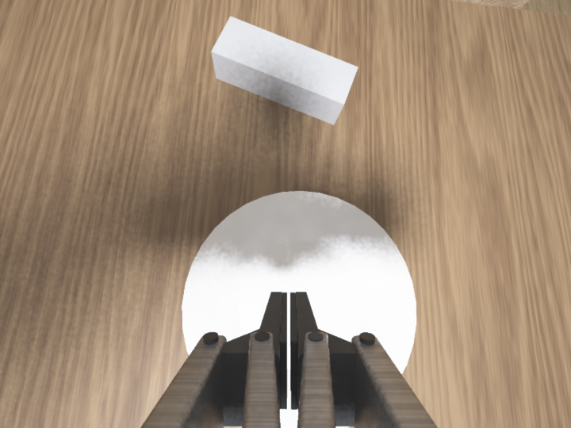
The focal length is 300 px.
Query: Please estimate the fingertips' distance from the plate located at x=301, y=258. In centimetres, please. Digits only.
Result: 7.1
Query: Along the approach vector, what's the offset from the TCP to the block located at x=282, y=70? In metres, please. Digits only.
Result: 0.092
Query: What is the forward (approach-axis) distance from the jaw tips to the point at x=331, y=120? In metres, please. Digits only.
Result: 0.109
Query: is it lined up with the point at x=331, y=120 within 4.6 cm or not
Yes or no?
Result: No
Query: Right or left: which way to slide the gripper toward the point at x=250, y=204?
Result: left
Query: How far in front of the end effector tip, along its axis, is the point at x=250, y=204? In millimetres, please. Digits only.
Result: 69
